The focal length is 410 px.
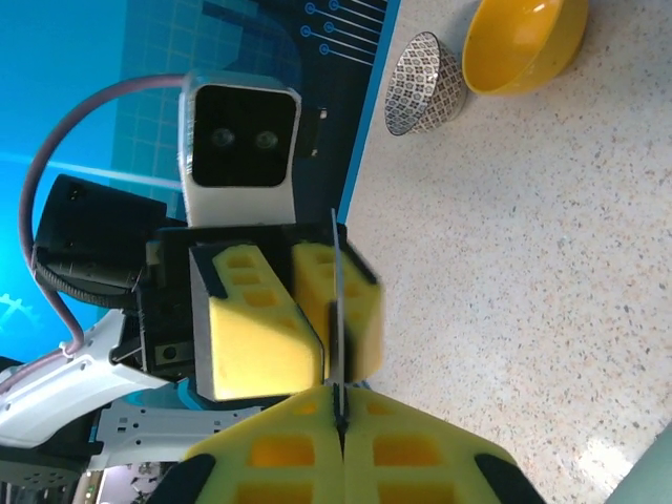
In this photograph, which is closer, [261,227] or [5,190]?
[261,227]

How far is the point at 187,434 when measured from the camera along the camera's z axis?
47.2cm

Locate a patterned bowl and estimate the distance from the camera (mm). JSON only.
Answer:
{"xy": [425, 68], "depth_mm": 480}

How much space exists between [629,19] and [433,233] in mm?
266

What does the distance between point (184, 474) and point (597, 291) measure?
1.045ft

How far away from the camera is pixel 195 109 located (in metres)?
0.156

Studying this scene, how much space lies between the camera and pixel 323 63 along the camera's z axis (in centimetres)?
74.3

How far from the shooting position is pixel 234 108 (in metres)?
0.161

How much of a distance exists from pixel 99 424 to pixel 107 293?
0.912 feet

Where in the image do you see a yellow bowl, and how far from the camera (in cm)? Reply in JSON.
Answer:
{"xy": [525, 37], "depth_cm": 36.9}

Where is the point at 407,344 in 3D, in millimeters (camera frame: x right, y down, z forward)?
(89, 112, 518)

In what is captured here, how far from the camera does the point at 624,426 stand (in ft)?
0.876

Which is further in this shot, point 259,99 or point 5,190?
point 5,190

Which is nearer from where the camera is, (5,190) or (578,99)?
(578,99)

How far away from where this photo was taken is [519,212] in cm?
37.7

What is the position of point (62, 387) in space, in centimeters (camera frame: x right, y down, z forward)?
(-22.3, 10.7, 32.9)

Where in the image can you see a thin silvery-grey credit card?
[340, 300]

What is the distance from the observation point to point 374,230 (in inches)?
25.49

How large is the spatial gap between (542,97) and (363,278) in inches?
12.61

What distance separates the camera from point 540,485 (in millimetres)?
318
